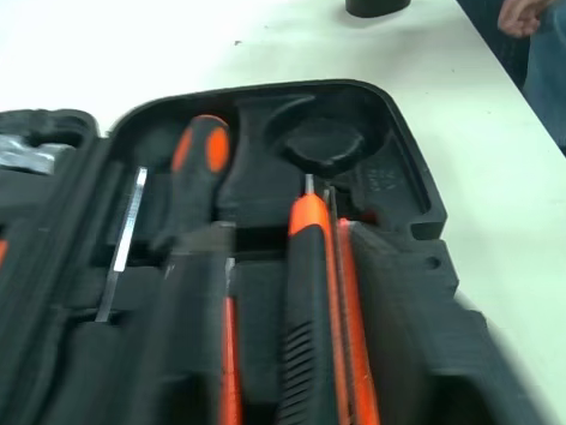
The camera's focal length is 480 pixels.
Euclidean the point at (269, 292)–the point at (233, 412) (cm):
4.8
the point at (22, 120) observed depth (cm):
23.8
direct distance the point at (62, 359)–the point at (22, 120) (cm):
15.1
